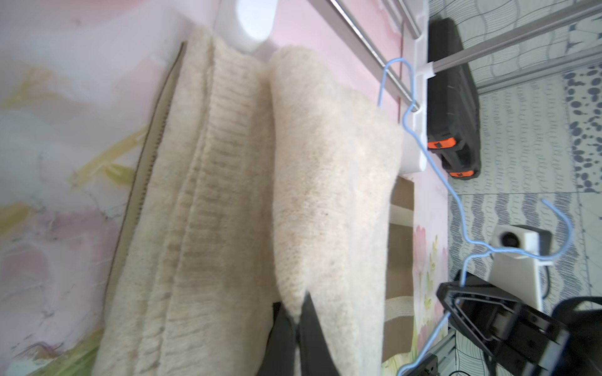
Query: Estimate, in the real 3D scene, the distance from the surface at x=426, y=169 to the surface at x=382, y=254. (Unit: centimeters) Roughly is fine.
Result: Somewhere around 48 cm.
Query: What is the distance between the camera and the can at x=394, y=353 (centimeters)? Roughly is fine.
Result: I'd need a view that shows the can, and this one doesn't.
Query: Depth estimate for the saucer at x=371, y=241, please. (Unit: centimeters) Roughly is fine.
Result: I don't see any saucer in this image.
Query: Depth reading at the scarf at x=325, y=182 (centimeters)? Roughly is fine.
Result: Looks like 10 cm.
